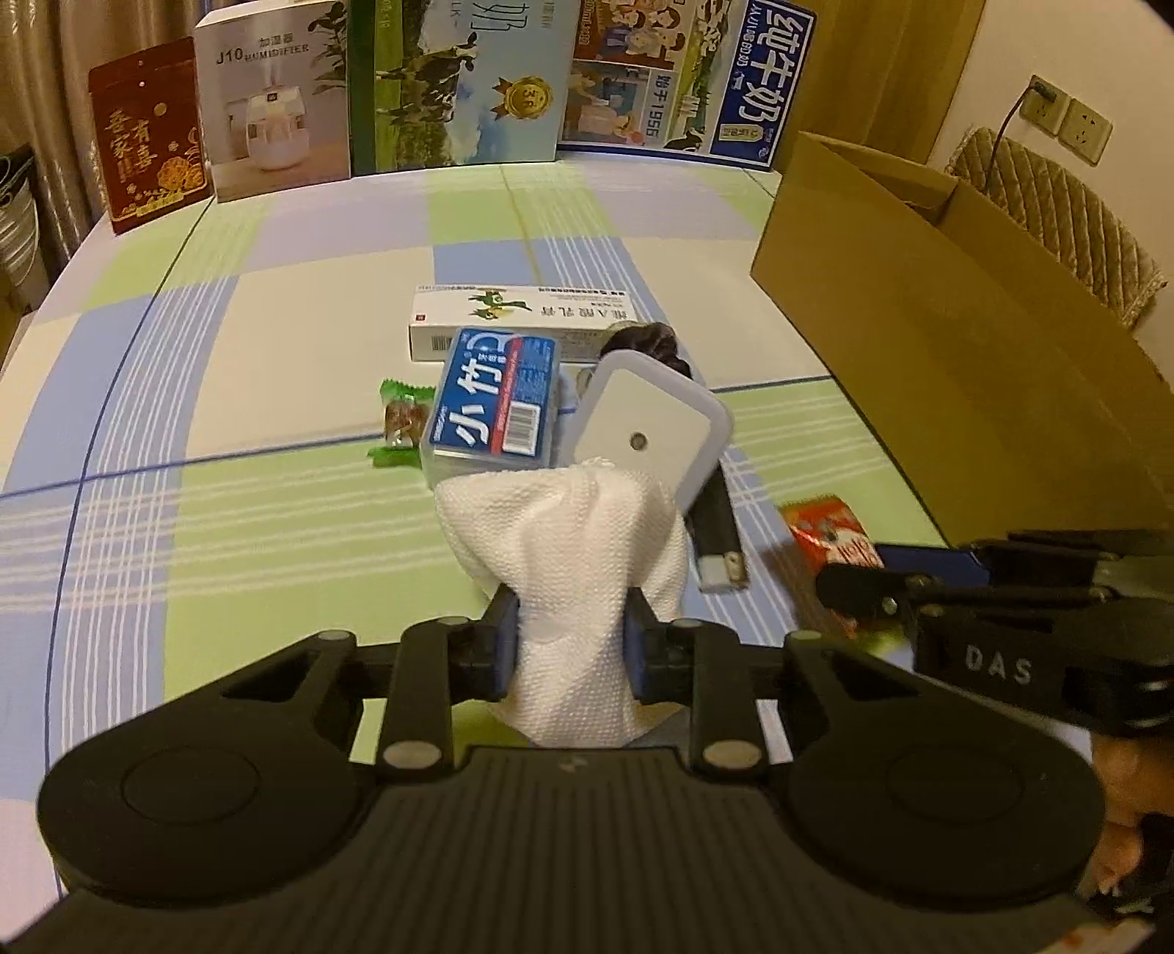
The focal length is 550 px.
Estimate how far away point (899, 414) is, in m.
0.286
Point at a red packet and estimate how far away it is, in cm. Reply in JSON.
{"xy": [829, 532], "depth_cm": 20.0}
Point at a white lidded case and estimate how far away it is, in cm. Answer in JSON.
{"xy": [649, 432], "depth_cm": 22.8}
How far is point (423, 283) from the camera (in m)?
0.340
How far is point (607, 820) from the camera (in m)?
0.050
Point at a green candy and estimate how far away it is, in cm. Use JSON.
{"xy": [399, 425], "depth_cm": 25.0}
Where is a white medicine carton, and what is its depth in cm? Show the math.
Location: (524, 323)
Endpoints: (407, 323), (624, 325)
Size in the image = sqrt((624 - 407)^2 + (325 - 323)^2) = 217 px
Real size ≈ 11.5 cm
Depth = focal length * real size / size in the image = 550 * 11.5 / 217 = 29.1 cm
